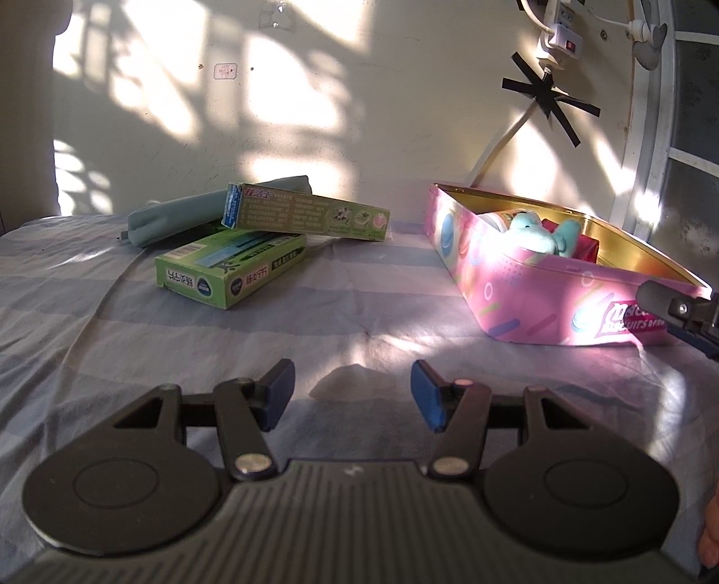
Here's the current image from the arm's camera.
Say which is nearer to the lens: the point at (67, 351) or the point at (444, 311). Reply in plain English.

The point at (67, 351) is closest.

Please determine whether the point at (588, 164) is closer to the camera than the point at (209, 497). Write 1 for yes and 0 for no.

0

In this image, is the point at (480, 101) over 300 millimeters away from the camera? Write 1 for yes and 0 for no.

1

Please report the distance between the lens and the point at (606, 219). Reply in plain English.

Its depth is about 556 millimeters.

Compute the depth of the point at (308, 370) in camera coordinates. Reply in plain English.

I'd say 189 millimeters.

